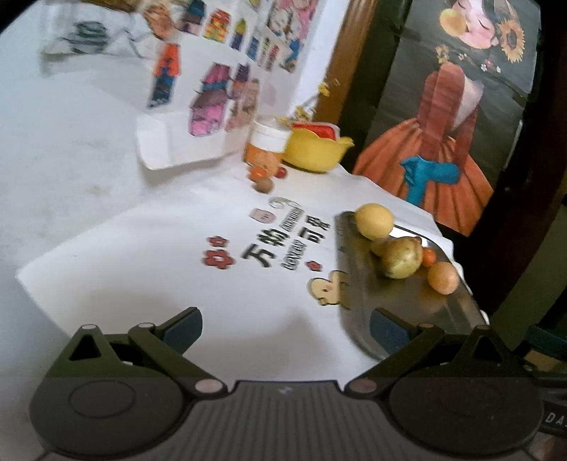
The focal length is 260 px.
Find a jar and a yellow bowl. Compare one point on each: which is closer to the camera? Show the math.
Jar: pixel (264, 151), depth ~ 51.3 cm
Yellow bowl: pixel (315, 154), depth ~ 57.6 cm
Depths: 51.3 < 57.6
Closer: jar
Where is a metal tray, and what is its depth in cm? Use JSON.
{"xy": [408, 298], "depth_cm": 29.4}
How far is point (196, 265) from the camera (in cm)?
23.7
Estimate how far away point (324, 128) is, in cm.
57.2
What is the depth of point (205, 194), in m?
0.36
